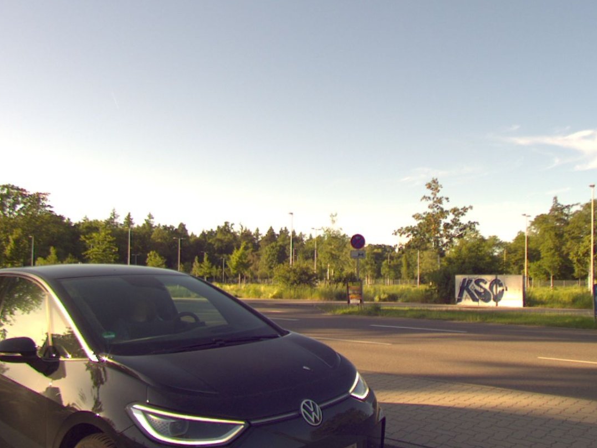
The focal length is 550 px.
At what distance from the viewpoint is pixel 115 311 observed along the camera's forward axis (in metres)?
4.53

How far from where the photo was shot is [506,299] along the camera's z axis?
2449cm

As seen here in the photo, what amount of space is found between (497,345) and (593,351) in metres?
1.75

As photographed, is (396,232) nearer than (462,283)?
No

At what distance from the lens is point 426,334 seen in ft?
44.8

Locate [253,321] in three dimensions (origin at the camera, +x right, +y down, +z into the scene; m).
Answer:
(-0.33, 0.70, 4.05)

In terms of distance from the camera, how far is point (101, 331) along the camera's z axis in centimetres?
411

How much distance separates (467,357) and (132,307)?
6.71 m

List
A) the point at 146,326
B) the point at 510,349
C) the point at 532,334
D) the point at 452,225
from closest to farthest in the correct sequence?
the point at 146,326
the point at 510,349
the point at 532,334
the point at 452,225

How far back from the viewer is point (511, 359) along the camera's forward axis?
910 centimetres

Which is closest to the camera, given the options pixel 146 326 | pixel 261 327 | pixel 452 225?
pixel 261 327

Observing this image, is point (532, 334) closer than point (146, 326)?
No

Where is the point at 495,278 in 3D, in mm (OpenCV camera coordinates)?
(8979, 2420, 24908)

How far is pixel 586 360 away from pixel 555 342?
8.52 feet

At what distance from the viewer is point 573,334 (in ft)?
45.4

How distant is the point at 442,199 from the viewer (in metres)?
29.2

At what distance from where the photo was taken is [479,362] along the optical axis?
28.7 feet

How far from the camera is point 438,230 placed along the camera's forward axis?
1120 inches

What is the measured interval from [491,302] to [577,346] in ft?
47.6

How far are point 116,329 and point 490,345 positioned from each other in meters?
8.79

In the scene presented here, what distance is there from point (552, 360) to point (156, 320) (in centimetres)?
691

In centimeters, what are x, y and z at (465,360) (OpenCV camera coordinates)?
(281, 222, 911)
